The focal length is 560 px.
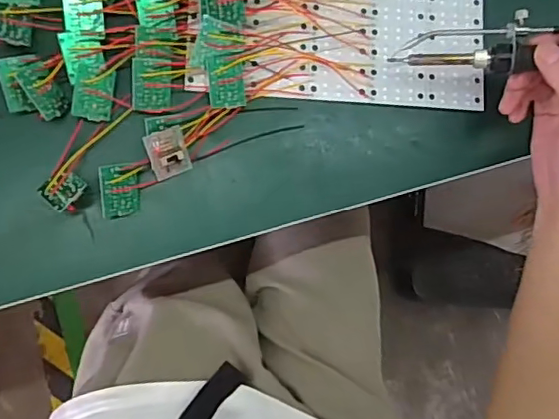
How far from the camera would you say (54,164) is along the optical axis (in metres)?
0.39

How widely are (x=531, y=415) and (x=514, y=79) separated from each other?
24.1 centimetres

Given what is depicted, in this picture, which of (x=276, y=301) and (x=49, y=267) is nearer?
(x=49, y=267)

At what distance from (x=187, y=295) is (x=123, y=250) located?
0.19 m

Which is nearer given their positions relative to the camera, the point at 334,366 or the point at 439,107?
the point at 439,107

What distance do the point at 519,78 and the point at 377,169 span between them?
117mm

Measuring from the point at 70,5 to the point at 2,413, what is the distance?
92.1cm

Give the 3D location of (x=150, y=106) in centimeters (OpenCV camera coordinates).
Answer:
(-9.1, -7.3, 39.7)

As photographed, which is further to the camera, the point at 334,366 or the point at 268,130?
the point at 334,366

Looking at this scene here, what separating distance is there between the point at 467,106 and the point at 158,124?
9.22 inches

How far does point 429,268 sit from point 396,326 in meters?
0.15

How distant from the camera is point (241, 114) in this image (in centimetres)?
41.0

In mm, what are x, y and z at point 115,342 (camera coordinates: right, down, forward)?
(-159, 129, 545)

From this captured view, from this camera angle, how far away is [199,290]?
1.896 ft

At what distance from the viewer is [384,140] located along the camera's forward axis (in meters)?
0.42

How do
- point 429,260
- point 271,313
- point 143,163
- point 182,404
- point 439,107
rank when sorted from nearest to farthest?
point 143,163, point 439,107, point 182,404, point 271,313, point 429,260

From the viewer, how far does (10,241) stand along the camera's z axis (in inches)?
15.44

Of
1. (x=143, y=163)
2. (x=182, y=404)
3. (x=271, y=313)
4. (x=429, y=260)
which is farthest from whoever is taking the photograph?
(x=429, y=260)

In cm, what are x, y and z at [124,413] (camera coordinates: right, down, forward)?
(-13.2, 17.4, 47.7)

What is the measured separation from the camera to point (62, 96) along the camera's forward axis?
0.39 meters

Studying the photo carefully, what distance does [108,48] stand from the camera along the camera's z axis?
39.1cm

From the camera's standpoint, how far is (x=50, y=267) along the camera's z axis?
38.9cm

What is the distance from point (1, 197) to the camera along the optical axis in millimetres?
394
